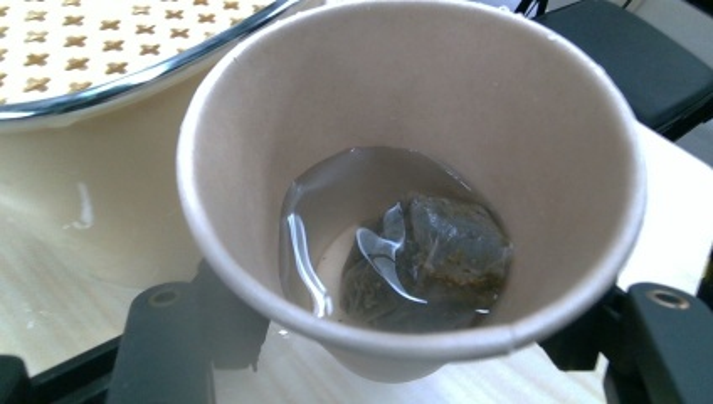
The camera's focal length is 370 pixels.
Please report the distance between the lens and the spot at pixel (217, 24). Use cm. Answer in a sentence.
From where the picture was taken, the spot at pixel (217, 24) is about 13.2 centimetres away.

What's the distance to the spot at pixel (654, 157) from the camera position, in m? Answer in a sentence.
Seen from the camera, the spot at pixel (654, 157) lies at a depth of 0.289 metres.

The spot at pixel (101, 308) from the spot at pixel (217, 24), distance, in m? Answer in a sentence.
The distance of the spot at pixel (101, 308) from the spot at pixel (217, 24) is about 0.138 metres.

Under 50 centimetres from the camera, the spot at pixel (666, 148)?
Yes

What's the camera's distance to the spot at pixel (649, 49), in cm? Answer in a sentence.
The spot at pixel (649, 49) appears at a camera distance of 84.8 centimetres.

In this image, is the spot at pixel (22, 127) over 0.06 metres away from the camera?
Yes

